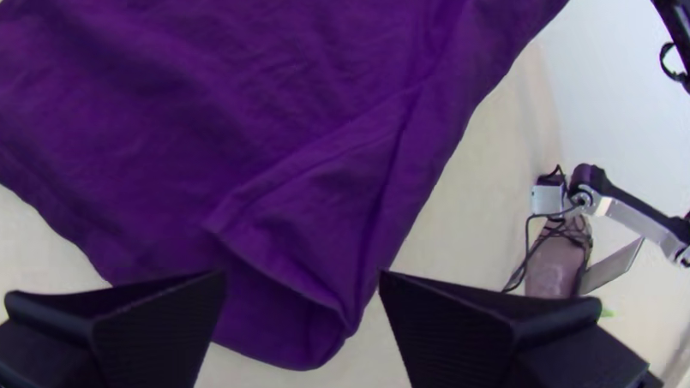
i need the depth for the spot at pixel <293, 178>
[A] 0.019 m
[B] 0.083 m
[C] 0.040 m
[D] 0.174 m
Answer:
D
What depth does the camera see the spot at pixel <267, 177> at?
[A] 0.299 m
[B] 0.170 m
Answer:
B
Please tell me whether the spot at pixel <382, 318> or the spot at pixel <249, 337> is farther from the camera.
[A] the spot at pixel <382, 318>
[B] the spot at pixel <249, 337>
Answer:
A
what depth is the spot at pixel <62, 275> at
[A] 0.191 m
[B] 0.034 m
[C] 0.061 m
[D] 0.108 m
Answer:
D
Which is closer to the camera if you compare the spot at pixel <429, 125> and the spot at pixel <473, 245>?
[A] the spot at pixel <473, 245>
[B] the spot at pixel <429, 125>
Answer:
B
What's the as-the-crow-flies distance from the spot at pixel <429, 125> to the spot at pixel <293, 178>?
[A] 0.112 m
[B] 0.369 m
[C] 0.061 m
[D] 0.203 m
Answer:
A
